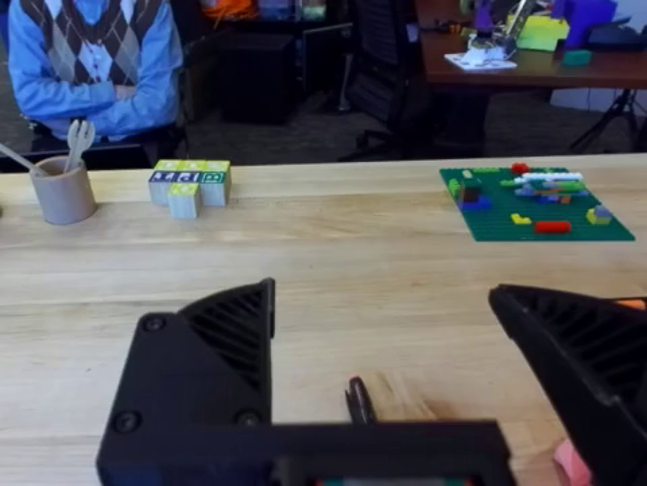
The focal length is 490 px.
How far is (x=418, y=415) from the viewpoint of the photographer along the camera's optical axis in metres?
0.338

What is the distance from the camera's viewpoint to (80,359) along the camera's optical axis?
356mm

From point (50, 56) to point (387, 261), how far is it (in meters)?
1.201

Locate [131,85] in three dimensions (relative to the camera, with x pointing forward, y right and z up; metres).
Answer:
(1.296, -0.522, 0.427)

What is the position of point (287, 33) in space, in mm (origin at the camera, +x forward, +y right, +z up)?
(2564, -189, 1091)

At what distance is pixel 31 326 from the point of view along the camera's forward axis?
0.379 metres

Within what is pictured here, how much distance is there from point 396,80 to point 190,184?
1.393 m

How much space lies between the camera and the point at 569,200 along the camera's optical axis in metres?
0.559

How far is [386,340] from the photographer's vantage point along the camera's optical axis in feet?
1.277

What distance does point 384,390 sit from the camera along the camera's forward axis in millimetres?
352

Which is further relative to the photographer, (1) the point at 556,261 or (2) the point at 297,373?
(1) the point at 556,261

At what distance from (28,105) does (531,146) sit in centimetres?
201.5

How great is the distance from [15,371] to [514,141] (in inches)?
92.21

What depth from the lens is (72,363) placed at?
35.2 centimetres

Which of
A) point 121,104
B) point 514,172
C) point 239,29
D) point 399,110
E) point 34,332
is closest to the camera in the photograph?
point 34,332

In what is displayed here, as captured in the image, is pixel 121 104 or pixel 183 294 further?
pixel 121 104

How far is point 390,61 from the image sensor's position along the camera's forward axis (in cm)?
173.7

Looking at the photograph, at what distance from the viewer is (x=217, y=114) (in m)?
2.620

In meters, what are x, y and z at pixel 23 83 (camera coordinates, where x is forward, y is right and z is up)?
(1.236, -0.794, 0.424)

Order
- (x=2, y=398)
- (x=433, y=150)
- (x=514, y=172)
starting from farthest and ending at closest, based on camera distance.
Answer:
(x=433, y=150) → (x=514, y=172) → (x=2, y=398)

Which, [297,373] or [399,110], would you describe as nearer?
[297,373]

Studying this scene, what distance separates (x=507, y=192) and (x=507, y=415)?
29.5cm

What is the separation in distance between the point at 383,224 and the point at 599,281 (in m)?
0.197
